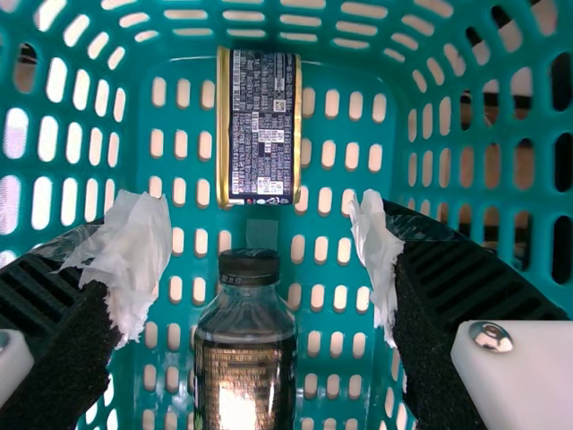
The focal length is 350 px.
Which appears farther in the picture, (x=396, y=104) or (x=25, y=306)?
(x=396, y=104)

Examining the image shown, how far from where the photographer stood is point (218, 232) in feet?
0.861

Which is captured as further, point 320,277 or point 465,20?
point 320,277

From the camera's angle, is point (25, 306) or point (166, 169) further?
point (166, 169)

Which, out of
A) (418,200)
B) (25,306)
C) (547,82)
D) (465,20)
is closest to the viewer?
(25,306)

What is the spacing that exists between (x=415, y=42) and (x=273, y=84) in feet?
0.297

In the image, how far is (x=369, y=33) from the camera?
0.215m

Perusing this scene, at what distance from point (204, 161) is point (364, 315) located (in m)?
0.172

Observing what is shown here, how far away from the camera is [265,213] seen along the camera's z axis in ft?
0.860

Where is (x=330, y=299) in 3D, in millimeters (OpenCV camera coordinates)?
(35, 70, 273)

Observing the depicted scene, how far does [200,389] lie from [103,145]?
6.38 inches

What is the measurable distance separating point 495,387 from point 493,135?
0.145m

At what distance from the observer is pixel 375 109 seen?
0.258 meters

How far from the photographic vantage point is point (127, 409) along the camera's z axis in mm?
267

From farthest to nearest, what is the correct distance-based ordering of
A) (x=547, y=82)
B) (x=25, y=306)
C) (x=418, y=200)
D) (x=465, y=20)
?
(x=418, y=200), (x=465, y=20), (x=547, y=82), (x=25, y=306)

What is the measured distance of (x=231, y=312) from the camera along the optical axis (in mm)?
210

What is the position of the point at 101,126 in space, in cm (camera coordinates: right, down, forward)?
(-11.5, -5.1, 21.6)

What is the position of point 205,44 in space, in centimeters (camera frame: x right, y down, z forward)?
(-5.4, -11.1, 23.3)

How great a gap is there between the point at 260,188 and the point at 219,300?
7.5cm

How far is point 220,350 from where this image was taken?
19.9 cm

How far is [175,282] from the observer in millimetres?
266

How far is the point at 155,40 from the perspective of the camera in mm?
227

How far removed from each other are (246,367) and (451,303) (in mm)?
150
